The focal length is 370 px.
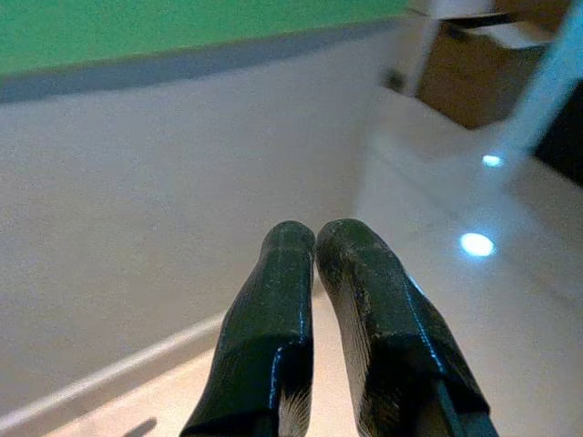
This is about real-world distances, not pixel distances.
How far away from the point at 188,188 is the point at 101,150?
0.13 meters

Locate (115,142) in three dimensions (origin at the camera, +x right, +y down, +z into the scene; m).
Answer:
(-0.213, -0.089, 0.446)

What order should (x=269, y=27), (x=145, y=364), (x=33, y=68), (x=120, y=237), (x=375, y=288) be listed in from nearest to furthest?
(x=375, y=288)
(x=33, y=68)
(x=269, y=27)
(x=120, y=237)
(x=145, y=364)

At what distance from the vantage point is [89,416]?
0.69 m

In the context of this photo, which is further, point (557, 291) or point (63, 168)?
point (557, 291)

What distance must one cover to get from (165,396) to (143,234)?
37.7 cm

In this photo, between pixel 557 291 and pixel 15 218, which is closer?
pixel 15 218

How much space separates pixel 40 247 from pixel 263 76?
0.37 meters

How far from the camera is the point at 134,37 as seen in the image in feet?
1.16

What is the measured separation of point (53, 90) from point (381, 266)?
0.42m

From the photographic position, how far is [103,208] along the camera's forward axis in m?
0.50

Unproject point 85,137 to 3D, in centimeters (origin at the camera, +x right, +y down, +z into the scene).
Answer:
(-23.7, -9.0, 42.3)

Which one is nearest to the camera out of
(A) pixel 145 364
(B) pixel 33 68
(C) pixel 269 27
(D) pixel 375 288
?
(D) pixel 375 288

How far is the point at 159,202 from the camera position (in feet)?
1.75

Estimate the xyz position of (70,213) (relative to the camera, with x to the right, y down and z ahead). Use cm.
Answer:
(-28.8, -0.3, 48.0)

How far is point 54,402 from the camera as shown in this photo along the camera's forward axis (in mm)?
686

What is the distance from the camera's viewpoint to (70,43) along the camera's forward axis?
0.33m

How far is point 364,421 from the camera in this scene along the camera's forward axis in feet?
0.22

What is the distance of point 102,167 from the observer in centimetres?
45.8

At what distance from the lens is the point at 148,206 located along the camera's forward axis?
528mm

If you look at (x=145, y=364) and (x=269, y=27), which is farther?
(x=145, y=364)

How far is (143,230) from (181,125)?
18.1 centimetres

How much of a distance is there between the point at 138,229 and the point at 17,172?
173 millimetres
